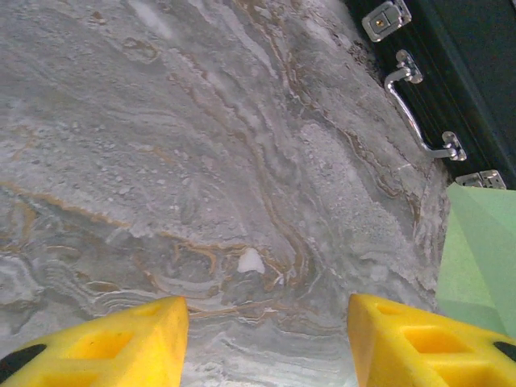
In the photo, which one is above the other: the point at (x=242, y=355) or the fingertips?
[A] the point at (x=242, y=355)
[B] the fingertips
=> [B]
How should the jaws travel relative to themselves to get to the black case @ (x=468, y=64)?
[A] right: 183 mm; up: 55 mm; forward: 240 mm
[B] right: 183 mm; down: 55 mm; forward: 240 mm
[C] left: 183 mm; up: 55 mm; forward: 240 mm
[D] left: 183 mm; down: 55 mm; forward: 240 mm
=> [A]
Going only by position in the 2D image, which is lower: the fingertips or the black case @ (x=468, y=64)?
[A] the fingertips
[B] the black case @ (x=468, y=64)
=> [A]
